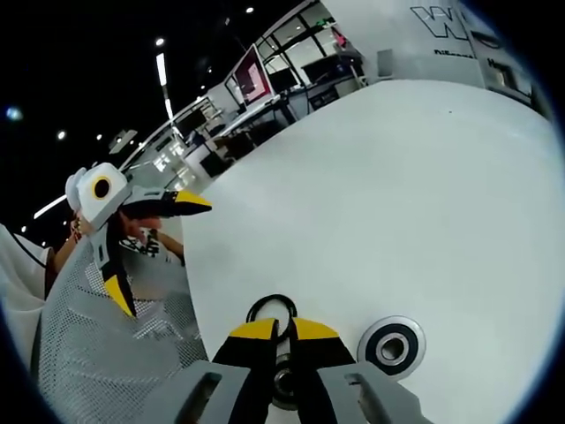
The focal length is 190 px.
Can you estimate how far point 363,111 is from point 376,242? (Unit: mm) 428 mm
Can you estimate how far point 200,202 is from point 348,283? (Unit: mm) 182 mm
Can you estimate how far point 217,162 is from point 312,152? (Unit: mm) 3480 mm
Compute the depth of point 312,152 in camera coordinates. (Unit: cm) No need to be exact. 34 cm
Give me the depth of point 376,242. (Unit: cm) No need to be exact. 15 cm
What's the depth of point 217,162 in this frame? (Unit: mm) 3339 mm
